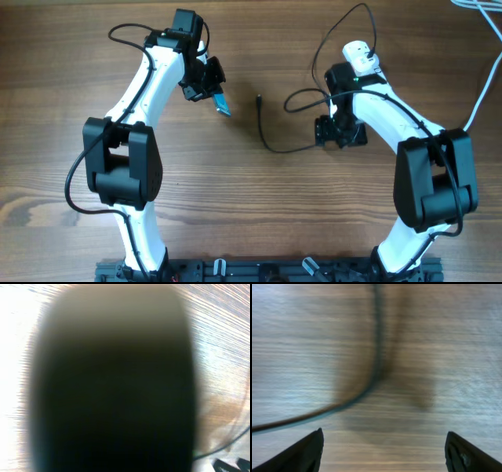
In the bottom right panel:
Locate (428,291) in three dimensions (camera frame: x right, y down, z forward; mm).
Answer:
(23, -38, 73)

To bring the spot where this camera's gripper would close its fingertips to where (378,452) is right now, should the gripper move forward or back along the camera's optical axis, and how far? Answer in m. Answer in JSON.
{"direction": "forward", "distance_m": 0.032}

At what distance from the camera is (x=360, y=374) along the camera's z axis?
9.5cm

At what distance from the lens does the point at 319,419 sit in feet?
0.369

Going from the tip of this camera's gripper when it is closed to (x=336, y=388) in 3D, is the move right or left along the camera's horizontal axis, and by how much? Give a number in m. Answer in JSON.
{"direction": "left", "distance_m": 0.027}

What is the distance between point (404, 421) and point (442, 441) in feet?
0.112

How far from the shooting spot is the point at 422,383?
3.78 inches

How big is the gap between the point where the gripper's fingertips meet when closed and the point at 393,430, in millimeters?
22

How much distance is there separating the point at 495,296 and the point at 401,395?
6.7 cm

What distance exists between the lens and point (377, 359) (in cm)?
9.0

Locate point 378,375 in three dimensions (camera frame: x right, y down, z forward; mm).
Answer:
(1, -1, 95)

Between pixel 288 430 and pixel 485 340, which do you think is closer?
pixel 485 340

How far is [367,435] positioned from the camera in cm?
11.9

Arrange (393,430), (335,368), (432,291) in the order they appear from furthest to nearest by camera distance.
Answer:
1. (393,430)
2. (335,368)
3. (432,291)

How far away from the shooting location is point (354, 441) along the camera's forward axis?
4.80 inches

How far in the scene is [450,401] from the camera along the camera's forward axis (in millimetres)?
101

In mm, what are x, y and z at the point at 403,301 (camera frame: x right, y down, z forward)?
(12, -35, 75)

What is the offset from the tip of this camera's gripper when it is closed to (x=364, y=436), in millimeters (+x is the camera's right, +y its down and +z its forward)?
(-12, 6, 24)

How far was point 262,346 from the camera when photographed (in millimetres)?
89

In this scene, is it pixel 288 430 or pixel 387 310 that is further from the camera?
pixel 288 430

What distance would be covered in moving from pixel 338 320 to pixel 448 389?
7.1cm

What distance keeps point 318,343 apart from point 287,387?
35mm

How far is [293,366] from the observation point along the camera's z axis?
0.094 meters

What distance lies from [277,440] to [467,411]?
0.436ft

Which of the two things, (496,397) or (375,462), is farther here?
(375,462)

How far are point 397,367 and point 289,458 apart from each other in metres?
0.063

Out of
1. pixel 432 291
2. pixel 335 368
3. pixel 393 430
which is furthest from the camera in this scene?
pixel 393 430
